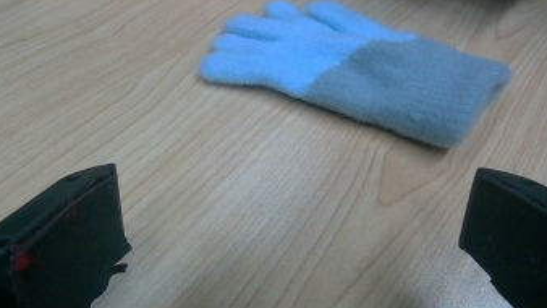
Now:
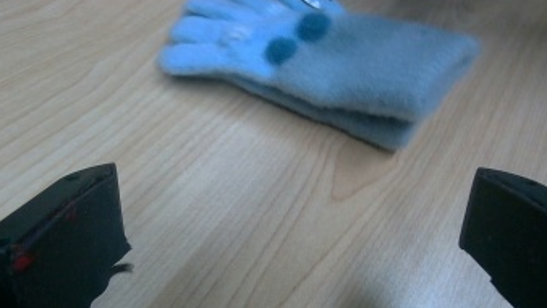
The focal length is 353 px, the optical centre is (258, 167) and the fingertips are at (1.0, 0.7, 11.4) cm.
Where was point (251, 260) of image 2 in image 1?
[295, 266]
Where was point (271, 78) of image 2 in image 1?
[309, 90]
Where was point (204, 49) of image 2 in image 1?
[243, 63]
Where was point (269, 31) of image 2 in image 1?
[306, 47]
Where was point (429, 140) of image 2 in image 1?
[486, 139]
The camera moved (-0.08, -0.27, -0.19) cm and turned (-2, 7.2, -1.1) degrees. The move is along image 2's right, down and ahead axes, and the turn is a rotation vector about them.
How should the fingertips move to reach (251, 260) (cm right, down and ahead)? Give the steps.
Same point in image 1: (295, 266)
Lens distortion: small
Corrected for the turn = (295, 266) rotated by (2, -7.2, 1.1) degrees = (249, 253)
Disparity in y = 253 - 260 = -7 px, too small to triangulate
Depth ~ 11.9 cm
Right of the camera = (x - centre x) * depth / focal length = (251 - 258) * 11.9 / 353 = -0.2 cm
Down from the camera = (y - centre y) * depth / focal length = (260 - 167) * 11.9 / 353 = 3.1 cm
From the fingertips = (right, down, depth) - fingertips = (-0.2, 3.1, 11.9) - (1.0, 0.7, 11.4) = (-1.2, 2.4, 0.5) cm
Between the fingers? no
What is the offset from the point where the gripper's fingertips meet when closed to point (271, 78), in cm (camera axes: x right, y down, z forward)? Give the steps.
Same point in image 1: (309, 90)
Lens distortion: small
Corrected for the turn = (309, 90) rotated by (2, -7.2, 1.1) degrees = (266, 78)
Disparity in x = 266 - 271 = -5 px, too small to triangulate
Depth ~ 15.0 cm
Right of the camera = (x - centre x) * depth / focal length = (271 - 258) * 15.0 / 353 = 0.6 cm
Down from the camera = (y - centre y) * depth / focal length = (78 - 167) * 15.0 / 353 = -3.8 cm
From the fingertips = (right, down, depth) - fingertips = (0.6, -3.8, 15.0) - (1.0, 0.7, 11.4) = (-0.4, -4.5, 3.6) cm
Between the fingers? no
